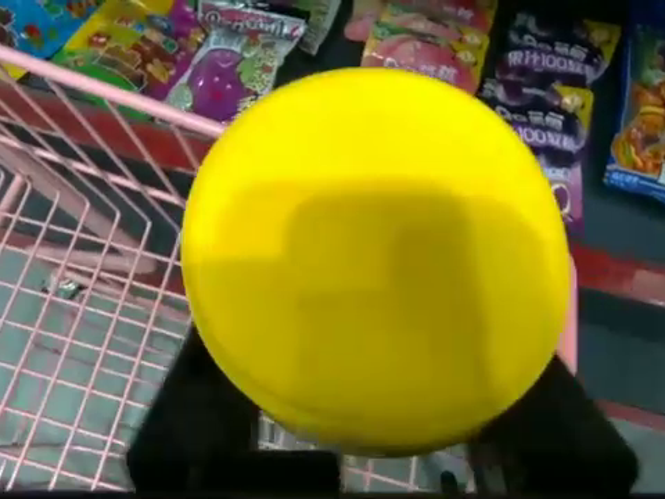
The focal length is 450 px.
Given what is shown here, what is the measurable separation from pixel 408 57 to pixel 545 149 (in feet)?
0.497

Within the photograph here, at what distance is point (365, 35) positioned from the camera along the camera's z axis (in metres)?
0.447

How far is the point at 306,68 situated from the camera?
1.466 ft

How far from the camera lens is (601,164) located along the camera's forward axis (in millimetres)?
430

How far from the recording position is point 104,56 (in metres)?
0.405

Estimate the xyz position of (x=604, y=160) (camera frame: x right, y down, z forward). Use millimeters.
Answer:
(258, -85, 431)

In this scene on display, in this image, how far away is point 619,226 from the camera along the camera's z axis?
1.344 feet

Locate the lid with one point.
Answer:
[376,257]

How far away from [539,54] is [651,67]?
10.1 cm

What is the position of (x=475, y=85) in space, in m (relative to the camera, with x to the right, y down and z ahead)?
(0.132, -0.151, 0.416)

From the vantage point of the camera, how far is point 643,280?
40.5 cm

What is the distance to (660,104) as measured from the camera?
0.423 metres

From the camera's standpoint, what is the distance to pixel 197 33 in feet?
1.382

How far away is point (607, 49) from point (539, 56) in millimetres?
68

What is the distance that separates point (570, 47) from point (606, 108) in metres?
0.074
